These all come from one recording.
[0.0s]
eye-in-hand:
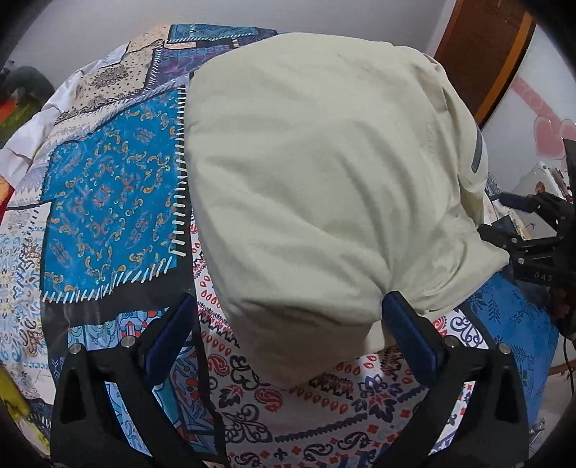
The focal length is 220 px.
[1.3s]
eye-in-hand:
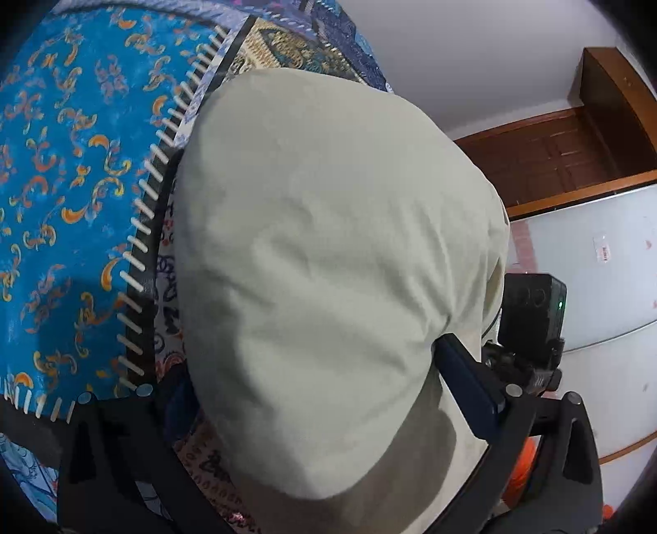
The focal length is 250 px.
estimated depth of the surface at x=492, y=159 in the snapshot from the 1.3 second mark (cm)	163.1
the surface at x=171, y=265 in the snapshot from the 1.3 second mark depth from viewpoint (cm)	10.5
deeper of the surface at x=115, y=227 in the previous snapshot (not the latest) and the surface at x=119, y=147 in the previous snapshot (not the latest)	surface at x=119, y=147 in the previous snapshot (not the latest)
